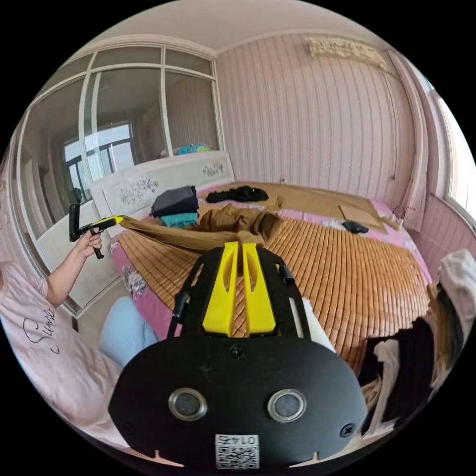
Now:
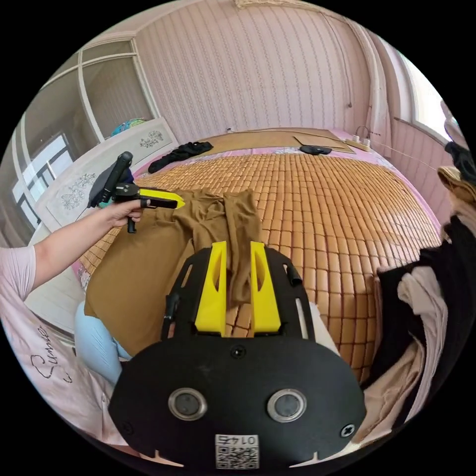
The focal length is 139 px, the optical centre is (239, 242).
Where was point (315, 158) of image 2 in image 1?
[353, 238]
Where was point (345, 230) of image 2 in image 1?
[357, 307]
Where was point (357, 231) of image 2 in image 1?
[365, 309]
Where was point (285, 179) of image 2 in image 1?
[326, 256]
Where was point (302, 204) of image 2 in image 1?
[334, 282]
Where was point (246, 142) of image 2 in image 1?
[298, 202]
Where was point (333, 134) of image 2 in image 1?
[373, 206]
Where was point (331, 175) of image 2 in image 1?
[361, 258]
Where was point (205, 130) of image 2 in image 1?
[262, 175]
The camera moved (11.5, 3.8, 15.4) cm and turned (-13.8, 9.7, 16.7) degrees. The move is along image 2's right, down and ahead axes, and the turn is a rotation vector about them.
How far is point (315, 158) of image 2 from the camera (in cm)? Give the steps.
Same point in image 1: (353, 238)
Lens distortion: too large to triangulate
Depth ≈ 52.0 cm
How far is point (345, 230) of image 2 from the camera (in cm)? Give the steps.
Same point in image 1: (357, 307)
Lens distortion: too large to triangulate
Depth ≈ 25.9 cm
